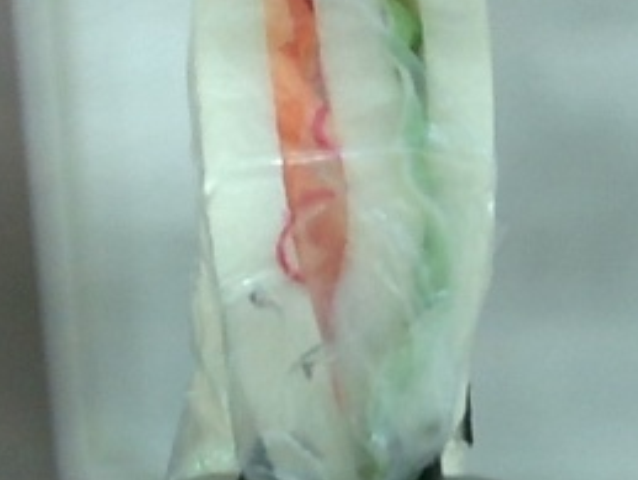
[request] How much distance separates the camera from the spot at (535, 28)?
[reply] It's 10 in away.
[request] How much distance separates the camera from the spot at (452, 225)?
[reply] It's 5 in away.
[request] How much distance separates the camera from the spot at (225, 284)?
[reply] It's 5 in away.
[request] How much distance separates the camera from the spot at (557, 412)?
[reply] It's 12 in away.
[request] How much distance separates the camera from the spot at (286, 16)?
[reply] It's 5 in away.
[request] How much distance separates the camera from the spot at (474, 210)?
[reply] It's 5 in away.
